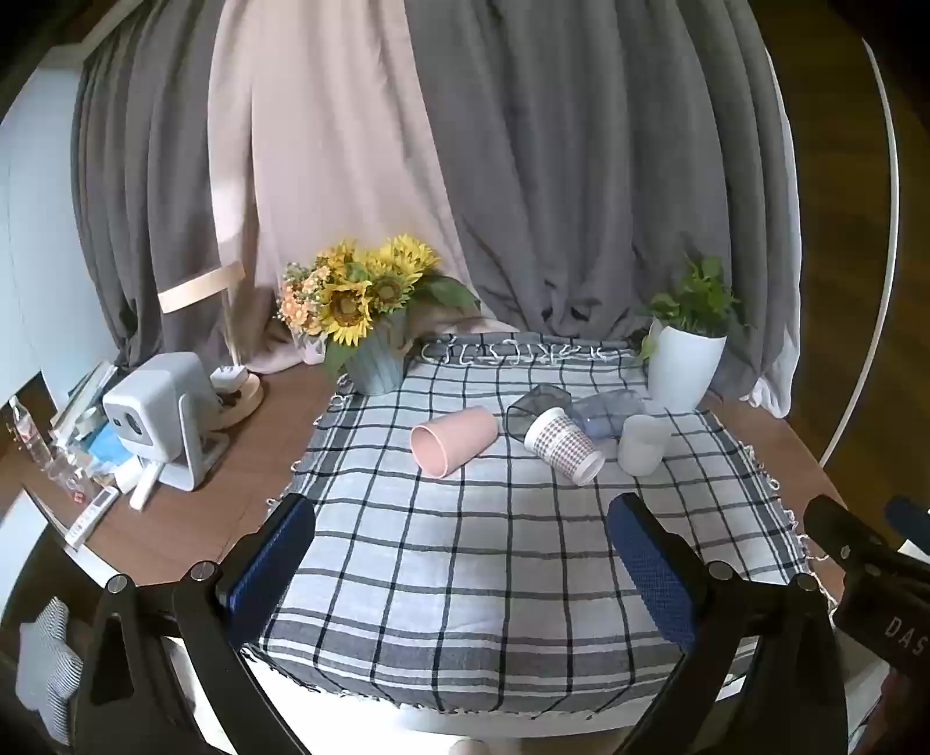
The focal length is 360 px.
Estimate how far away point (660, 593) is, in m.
0.065
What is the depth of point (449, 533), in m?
0.383
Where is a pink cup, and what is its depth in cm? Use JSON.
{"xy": [453, 439], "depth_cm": 43.4}
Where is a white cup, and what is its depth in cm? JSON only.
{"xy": [640, 449], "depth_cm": 40.4}
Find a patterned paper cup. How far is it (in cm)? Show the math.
Location: (553, 436)
Edge pixels: (552, 466), (579, 428)
Size in the image = √((579 − 552)² + (466 − 428)²) = 47 px
Physical size ≈ 5.9 cm
Distance = focal length × physical size / size in the image = 360 × 5.9 / 47 = 45.2 cm
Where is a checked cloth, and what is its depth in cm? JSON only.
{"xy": [482, 588], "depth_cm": 32.1}
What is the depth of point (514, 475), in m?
0.455
